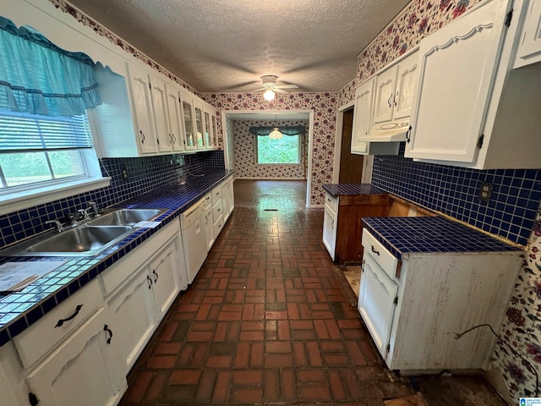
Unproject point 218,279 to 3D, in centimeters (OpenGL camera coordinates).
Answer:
(-57, -84, -237)

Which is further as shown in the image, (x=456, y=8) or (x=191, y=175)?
(x=191, y=175)

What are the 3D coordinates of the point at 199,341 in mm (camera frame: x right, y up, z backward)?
(-545, -1054, -1640)

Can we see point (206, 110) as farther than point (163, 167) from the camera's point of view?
Yes

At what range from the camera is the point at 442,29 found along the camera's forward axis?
3.95ft

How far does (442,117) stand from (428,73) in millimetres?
313

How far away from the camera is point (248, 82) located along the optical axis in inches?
146

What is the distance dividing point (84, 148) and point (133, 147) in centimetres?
34

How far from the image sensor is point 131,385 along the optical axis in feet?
4.40

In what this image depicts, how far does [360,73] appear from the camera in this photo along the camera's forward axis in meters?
2.77

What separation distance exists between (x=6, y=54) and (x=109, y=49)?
0.61 metres

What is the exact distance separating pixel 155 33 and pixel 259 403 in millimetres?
3130

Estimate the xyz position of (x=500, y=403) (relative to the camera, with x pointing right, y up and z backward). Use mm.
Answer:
(1321, -1147, -1233)

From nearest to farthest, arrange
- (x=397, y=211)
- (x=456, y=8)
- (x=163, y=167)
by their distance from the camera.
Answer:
(x=456, y=8), (x=397, y=211), (x=163, y=167)

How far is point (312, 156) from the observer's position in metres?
4.66

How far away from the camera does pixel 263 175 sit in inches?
348

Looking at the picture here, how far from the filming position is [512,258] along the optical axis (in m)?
1.15

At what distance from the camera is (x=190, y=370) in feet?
4.69

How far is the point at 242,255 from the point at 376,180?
6.60 feet

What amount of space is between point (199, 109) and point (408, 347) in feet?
12.1

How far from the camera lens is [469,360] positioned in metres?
1.34

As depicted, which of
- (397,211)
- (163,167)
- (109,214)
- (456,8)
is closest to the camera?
(456,8)
